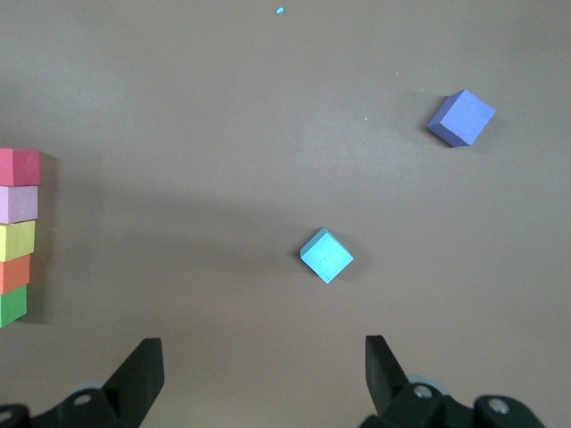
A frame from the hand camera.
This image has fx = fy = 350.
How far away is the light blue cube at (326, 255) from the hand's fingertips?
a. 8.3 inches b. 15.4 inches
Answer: b.
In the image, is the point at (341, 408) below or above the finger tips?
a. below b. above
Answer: a.
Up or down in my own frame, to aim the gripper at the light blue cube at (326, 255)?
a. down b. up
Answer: a.
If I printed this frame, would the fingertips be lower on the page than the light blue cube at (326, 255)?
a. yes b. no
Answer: a.
